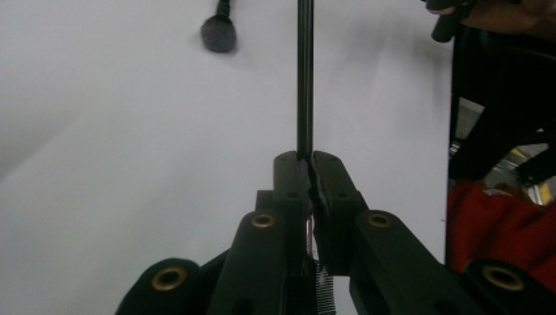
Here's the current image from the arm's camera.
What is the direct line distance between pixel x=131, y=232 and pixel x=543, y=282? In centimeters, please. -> Around 31.5 centimeters.
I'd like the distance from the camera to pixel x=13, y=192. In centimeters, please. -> Around 16.3 centimeters.
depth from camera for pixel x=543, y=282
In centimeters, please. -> Around 23.2 centimeters.
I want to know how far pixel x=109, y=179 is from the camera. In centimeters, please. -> Around 18.0 centimeters.
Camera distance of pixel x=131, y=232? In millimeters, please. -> Around 164 millimeters.
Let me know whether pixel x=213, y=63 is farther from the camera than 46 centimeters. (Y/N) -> N.
